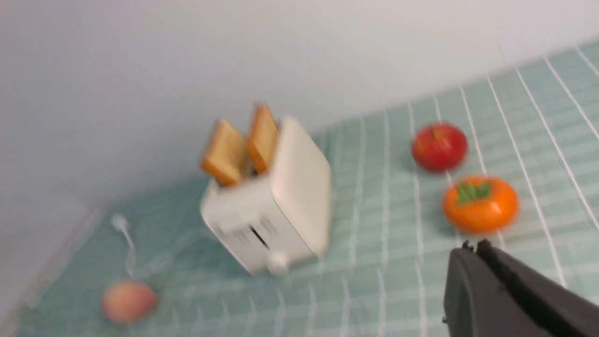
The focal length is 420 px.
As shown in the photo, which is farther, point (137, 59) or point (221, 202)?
point (137, 59)

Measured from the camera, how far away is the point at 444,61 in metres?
0.759

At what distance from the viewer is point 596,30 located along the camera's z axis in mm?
699

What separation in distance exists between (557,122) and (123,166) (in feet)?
2.877

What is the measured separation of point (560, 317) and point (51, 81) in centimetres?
98.1

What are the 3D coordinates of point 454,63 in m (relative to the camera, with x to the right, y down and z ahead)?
(0.275, -0.194, 0.760)

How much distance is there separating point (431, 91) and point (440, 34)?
11.3 cm

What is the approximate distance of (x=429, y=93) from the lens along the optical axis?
80.5 centimetres

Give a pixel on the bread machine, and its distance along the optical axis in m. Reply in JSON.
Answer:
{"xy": [276, 206], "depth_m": 0.531}

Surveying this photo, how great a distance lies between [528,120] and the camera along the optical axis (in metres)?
0.653

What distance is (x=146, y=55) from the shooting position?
2.646 ft

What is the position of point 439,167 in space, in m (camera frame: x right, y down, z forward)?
(0.206, -0.006, 0.629)

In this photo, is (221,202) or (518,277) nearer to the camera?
(518,277)

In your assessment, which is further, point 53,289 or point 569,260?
point 53,289

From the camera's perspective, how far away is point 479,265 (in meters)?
0.106

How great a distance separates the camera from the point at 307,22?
73.4cm

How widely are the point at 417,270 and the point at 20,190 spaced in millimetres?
1021

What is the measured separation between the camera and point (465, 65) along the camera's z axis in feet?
2.496
